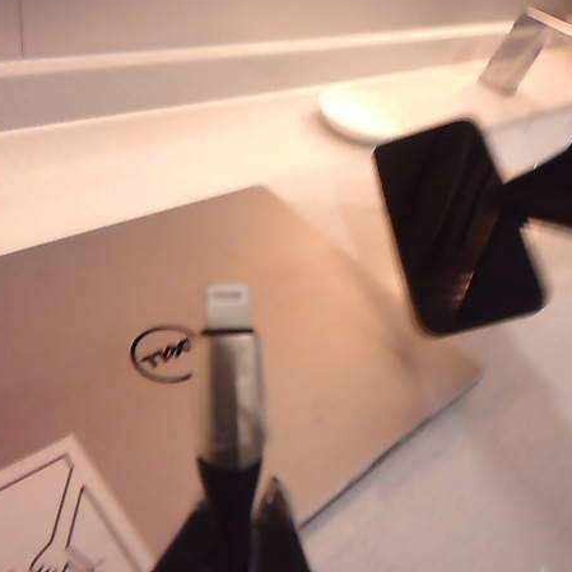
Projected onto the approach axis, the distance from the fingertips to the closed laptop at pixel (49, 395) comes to 0.15 metres.
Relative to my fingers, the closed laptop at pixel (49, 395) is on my left.
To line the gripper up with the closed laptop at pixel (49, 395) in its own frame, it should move 0.11 metres left and 0.11 metres down.
